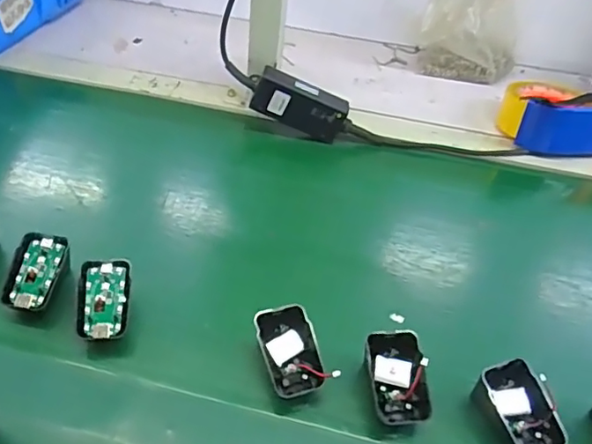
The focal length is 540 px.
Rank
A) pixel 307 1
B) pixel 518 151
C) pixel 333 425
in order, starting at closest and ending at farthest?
pixel 333 425 → pixel 518 151 → pixel 307 1

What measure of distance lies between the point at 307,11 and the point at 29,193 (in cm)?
55.9

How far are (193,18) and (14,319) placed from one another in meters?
0.642

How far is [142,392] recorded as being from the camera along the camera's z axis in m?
0.414

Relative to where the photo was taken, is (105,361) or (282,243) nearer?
(105,361)

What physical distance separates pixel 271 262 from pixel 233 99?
0.750 feet

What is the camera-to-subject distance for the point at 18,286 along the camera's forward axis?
17.80 inches

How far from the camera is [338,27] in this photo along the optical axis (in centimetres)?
93.0

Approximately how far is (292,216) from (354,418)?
13.29 inches

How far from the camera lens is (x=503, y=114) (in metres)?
0.740

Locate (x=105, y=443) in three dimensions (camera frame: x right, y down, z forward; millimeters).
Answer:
(-138, 160, 385)

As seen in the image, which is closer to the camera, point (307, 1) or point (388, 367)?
point (388, 367)

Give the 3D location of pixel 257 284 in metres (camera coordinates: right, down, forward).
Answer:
(-0.052, 0.084, 0.735)

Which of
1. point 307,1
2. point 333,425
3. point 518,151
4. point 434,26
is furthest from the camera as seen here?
point 307,1

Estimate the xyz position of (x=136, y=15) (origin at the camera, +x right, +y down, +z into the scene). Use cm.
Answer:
(-28.1, -36.2, 93.6)

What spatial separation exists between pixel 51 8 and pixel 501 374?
0.848 metres

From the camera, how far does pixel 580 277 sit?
0.579 m

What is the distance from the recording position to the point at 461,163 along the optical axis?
72.6 centimetres

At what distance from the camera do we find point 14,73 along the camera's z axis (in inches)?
29.68

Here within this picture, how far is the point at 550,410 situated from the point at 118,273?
360 mm

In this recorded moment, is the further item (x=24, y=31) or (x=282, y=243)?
(x=24, y=31)

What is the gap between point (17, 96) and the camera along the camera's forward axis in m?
0.743

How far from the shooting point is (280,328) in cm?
44.3
